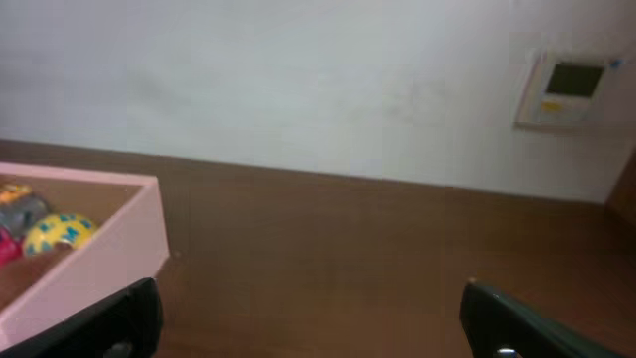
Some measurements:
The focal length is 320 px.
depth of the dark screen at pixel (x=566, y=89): 21.0 inches
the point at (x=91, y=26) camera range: 22.0 inches
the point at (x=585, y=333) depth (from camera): 13.2 inches
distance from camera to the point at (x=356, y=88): 22.5 inches
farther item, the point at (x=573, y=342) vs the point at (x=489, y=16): the point at (x=489, y=16)
